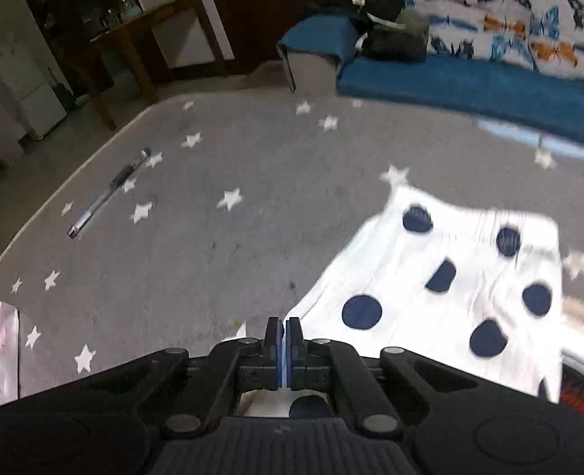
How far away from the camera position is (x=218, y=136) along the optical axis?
1.224 ft

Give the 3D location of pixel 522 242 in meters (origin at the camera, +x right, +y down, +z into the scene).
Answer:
(0.132, 0.002, 0.160)

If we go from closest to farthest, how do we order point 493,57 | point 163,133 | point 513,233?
1. point 513,233
2. point 163,133
3. point 493,57

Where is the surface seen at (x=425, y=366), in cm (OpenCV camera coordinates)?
(3.7, 3.5, 8.2)

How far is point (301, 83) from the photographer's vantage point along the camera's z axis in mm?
1188

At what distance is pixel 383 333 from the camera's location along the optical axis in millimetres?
170

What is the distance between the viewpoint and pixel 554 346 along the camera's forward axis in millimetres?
131

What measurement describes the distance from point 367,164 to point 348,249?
0.381 feet

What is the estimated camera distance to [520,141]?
256 millimetres

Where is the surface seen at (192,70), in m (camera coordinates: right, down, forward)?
(-0.858, -1.467, 2.597)

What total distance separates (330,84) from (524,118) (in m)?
0.69

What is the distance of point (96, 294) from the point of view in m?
0.25

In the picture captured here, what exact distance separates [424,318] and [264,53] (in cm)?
260.3

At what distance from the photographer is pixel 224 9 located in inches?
78.56

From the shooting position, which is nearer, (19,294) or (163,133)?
(19,294)

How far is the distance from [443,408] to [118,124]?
10.113ft

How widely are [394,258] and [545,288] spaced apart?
92mm

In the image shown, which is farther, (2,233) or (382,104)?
(2,233)

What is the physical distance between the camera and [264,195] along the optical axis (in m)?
0.28

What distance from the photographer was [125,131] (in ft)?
1.57

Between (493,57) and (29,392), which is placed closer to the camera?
(29,392)

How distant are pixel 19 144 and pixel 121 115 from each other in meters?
1.97

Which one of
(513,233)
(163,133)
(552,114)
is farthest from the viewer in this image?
(552,114)
